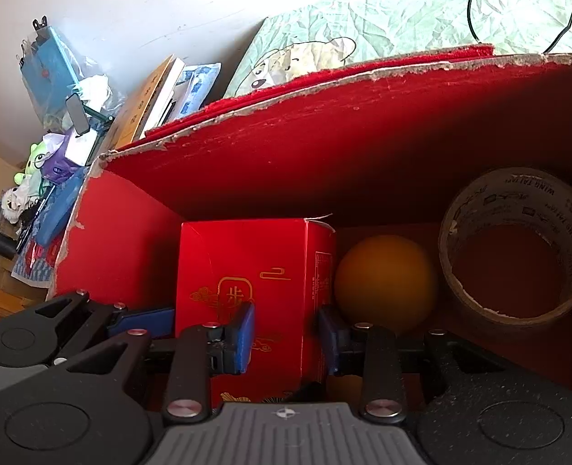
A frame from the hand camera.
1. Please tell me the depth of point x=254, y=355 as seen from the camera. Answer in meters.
0.16 meters
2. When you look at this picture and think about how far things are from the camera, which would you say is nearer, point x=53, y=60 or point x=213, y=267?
Point x=213, y=267
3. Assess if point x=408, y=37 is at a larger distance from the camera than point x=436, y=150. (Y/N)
Y
